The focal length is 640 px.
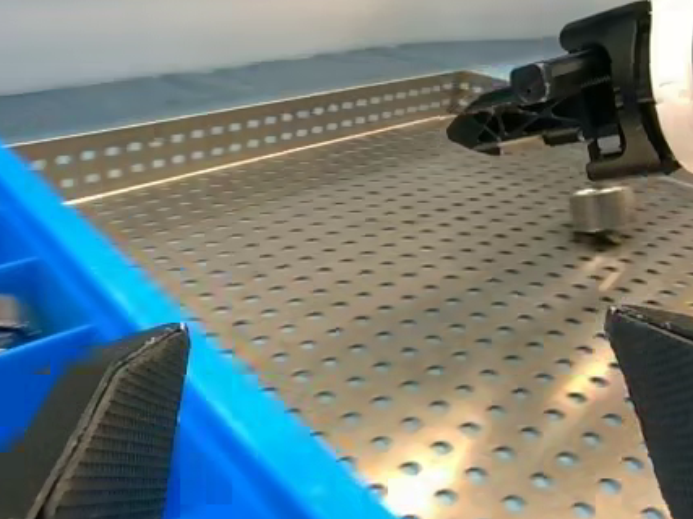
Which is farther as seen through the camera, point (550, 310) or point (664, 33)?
point (550, 310)

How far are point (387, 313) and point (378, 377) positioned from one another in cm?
4.5

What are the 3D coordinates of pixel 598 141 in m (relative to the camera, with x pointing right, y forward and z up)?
(0.104, 0.265, 0.049)

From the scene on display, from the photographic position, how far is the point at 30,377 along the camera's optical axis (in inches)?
7.28

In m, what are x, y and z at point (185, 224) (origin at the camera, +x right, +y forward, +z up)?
(-0.090, 0.356, 0.019)

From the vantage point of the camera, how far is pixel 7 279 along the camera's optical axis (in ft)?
0.70

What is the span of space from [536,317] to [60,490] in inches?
10.06

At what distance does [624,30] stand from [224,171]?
0.27 m

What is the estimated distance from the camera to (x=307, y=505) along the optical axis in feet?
0.38

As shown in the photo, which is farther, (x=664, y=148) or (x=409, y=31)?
(x=409, y=31)

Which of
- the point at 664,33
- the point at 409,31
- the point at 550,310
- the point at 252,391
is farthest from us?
the point at 409,31

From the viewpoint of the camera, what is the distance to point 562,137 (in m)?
0.27

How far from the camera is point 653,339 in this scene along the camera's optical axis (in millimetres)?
92

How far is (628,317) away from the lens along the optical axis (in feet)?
0.33

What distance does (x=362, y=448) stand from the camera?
0.22m

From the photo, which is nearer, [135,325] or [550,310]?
[135,325]

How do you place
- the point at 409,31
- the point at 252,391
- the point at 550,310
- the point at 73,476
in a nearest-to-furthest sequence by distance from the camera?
the point at 73,476 → the point at 252,391 → the point at 550,310 → the point at 409,31

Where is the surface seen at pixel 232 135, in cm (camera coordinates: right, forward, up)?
(-8.0, 45.0, 8.8)

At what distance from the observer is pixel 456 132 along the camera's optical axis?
0.31 meters

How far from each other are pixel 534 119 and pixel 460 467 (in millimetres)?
150

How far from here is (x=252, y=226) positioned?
1.177 ft

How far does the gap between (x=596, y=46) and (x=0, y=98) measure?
19.14 inches

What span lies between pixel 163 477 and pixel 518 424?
0.559 feet
